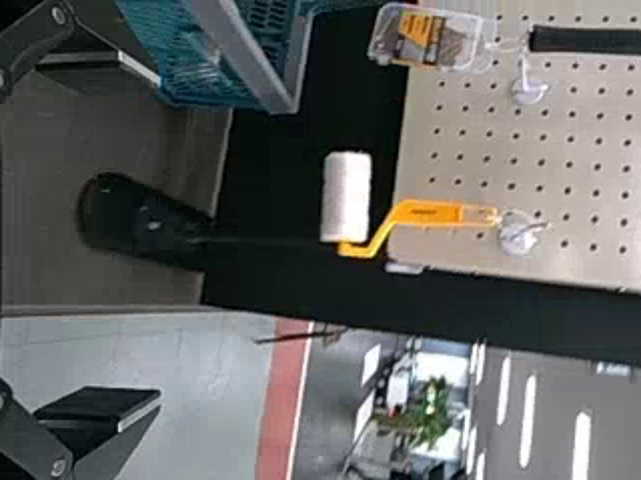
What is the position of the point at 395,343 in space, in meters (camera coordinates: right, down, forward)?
(1.136, 1.552, 6.470)

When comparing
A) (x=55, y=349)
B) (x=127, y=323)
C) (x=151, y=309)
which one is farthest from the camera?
(x=127, y=323)

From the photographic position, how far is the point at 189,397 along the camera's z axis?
2.109m

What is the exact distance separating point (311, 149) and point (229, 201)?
0.460ft

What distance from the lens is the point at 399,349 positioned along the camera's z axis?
642.8 centimetres

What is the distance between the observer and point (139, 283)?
508 mm

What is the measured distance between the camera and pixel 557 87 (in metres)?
0.458

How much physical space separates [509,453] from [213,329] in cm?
370.3

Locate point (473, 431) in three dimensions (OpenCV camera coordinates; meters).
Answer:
(1.871, 2.342, 5.139)

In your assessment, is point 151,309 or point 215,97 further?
point 151,309

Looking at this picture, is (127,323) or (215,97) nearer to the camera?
(215,97)

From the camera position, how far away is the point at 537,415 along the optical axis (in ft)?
12.679

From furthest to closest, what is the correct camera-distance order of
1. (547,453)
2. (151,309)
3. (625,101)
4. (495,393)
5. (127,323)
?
(495,393) > (547,453) > (127,323) > (151,309) > (625,101)

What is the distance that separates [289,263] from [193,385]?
1771 mm

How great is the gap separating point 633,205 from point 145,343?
1719 millimetres

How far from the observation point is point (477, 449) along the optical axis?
5045 millimetres

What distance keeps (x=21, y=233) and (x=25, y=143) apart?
2.77 inches

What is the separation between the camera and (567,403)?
368.3 cm

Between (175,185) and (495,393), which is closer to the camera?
(175,185)

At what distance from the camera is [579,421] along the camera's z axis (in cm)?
357.8

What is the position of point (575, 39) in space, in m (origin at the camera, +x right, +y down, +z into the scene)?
(0.231, -0.183, 0.369)

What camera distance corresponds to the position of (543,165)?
0.450 meters

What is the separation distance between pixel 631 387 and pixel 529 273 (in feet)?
13.216
